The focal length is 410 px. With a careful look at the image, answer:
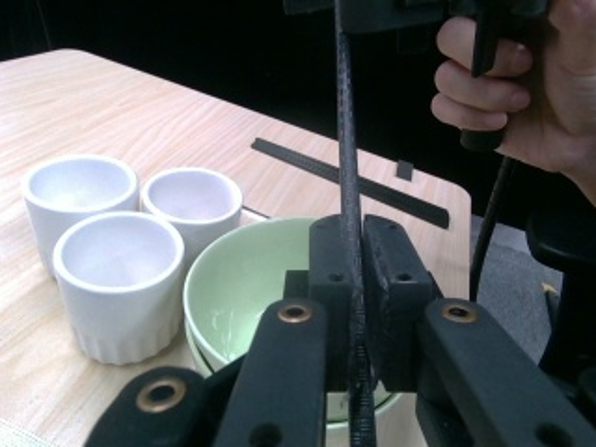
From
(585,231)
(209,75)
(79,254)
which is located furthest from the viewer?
(209,75)

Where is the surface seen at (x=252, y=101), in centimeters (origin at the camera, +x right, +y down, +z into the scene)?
(-13.6, -36.7, 122.0)

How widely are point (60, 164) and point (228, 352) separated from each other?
16.3 centimetres

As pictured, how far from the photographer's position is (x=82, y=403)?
0.219 m

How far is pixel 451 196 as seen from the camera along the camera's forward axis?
0.483m

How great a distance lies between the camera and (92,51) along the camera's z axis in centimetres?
136.7

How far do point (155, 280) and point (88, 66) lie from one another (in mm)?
478

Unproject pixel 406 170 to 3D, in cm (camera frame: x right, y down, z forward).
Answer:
(14.0, -6.8, 51.1)

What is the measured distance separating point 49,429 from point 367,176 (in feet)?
1.239

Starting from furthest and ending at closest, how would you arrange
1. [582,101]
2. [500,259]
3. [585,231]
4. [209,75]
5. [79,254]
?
[500,259], [209,75], [585,231], [79,254], [582,101]

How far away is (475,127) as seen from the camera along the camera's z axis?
225 mm

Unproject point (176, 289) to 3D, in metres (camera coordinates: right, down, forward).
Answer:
(-0.067, 0.036, 0.225)

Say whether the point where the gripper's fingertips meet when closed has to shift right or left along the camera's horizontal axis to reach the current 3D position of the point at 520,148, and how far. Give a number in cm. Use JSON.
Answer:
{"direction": "right", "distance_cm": 12.3}

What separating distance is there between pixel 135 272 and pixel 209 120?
29.7 cm

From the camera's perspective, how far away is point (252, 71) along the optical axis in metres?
1.172

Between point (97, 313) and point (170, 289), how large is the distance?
36mm

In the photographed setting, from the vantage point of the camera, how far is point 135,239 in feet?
0.804

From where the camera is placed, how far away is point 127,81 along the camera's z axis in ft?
1.791

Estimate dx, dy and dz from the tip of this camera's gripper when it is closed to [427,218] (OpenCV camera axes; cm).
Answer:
(12.5, -1.2, 31.6)

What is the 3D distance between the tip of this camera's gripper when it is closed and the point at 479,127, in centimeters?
15.5

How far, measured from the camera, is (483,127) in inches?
8.81

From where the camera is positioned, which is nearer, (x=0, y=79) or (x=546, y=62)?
(x=546, y=62)

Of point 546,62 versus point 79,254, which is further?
point 79,254

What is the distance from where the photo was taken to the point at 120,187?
0.899 feet

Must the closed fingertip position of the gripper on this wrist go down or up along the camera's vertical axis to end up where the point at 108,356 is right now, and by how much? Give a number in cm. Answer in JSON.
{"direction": "down", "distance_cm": 6.7}

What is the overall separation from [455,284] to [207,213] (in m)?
0.224

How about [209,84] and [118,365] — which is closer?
[118,365]
